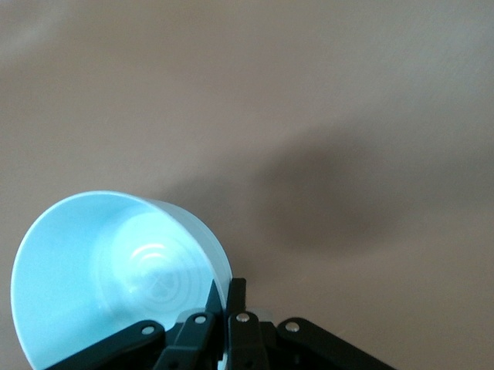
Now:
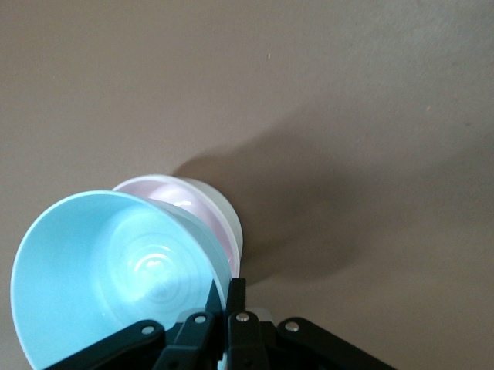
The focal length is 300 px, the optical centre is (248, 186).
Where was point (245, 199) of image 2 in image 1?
hidden
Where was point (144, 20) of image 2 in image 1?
[126, 171]
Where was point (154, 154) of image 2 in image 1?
hidden
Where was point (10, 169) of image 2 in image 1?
[9, 241]
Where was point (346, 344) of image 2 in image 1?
on the gripper
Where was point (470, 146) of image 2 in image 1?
[323, 309]
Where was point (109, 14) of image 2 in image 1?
[100, 158]
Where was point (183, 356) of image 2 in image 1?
on the gripper
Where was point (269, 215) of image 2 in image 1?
hidden
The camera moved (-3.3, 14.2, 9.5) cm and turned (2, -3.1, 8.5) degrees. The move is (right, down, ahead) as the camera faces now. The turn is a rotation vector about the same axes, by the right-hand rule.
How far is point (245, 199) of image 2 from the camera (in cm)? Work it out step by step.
Same point in image 1: hidden, so can't triangulate
Depth by eye: about 23.3 cm
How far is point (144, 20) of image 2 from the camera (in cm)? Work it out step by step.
Same point in image 1: (126, 171)
Lens distortion: small
Without the rotation = (126, 171) rotated by (-2, 3.1, -8.5) degrees = (144, 198)
Shift in y = 198 - 20 = 178 px
Pixels from centre = 198 - 186 = 12 px
Depth = (focal length * move down - pixels from centre * move ahead) / shift = (300 * 14.2 - 12 * 9.5) / 178 = (4260 - 114) / 178 = 4146 / 178 = 23.3 cm
